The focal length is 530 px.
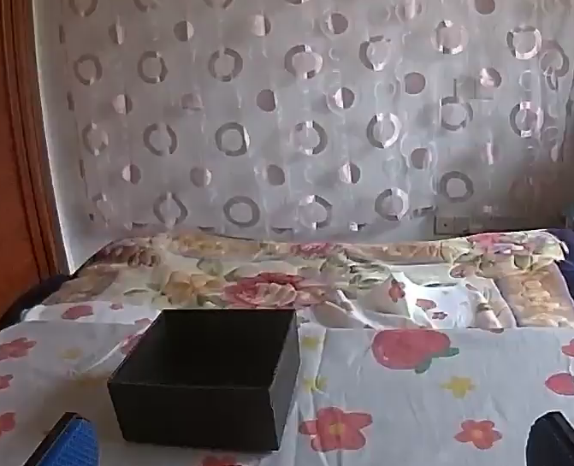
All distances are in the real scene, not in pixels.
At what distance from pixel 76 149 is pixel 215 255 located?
120.0cm

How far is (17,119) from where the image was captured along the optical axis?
1301 mm

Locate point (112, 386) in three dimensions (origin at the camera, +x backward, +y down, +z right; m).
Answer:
(-0.358, 0.109, -0.128)

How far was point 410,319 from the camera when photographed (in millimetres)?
1073

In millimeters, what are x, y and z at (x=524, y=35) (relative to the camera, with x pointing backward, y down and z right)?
(-1903, -831, 961)

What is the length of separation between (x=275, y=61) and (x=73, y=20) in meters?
0.954

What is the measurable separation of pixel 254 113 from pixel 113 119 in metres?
0.644

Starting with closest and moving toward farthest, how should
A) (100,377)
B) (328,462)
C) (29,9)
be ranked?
(328,462), (100,377), (29,9)

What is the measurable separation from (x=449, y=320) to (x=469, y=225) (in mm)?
1225

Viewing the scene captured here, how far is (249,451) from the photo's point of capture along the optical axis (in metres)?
0.360

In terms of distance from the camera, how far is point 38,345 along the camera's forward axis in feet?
1.772

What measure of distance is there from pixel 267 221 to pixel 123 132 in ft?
2.507

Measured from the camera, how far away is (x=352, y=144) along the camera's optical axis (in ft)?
7.098

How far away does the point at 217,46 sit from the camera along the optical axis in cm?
209.8

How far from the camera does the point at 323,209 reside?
88.94 inches

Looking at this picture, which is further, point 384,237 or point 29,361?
point 384,237

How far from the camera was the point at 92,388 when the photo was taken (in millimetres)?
455

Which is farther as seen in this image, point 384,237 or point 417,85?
point 384,237

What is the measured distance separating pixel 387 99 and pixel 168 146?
3.133 ft

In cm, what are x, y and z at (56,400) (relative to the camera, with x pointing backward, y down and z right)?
(-43.6, 15.1, -21.5)

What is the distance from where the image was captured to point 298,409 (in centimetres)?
40.5

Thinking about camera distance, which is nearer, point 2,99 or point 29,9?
point 2,99

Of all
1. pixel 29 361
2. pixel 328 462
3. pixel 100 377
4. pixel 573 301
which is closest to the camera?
pixel 328 462
